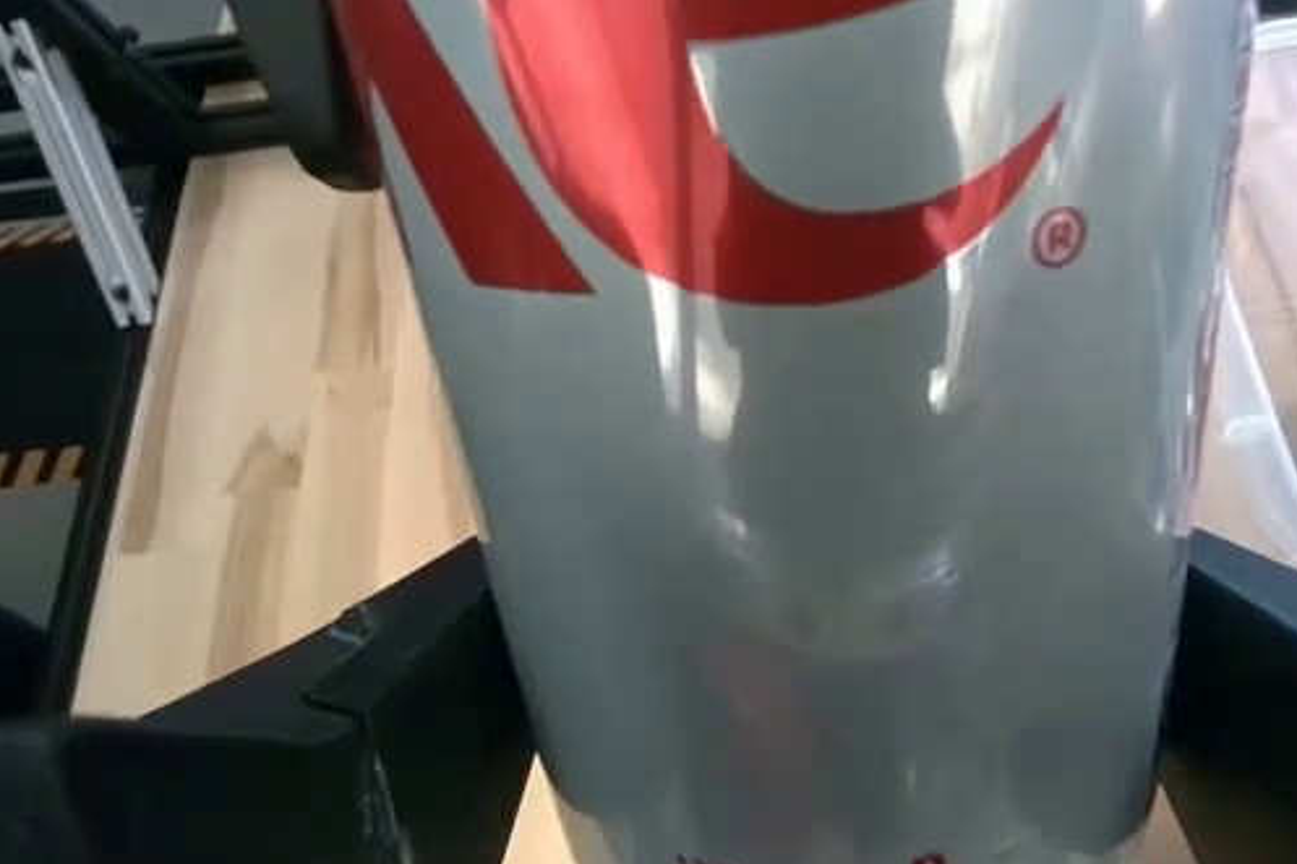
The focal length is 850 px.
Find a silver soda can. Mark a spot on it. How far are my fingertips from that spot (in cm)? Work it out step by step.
Where the fingertips would meet: pixel (845, 548), depth ≈ 10.9 cm
Silver soda can: pixel (797, 327), depth ≈ 5.5 cm
Ahead = object depth - fingertip depth = 5.5 - 10.9 = -5.4 cm
Right of the fingertips ≈ -0.8 cm
Down from the fingertips ≈ -2.3 cm
Total distance = sqrt(ahead^2 + right^2 + down^2) = sqrt((-5.4)^2 + (-0.8)^2 + (-2.3)^2) = 5.9 cm
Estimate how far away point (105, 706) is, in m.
0.387
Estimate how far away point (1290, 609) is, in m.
0.077
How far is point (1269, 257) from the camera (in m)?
0.416
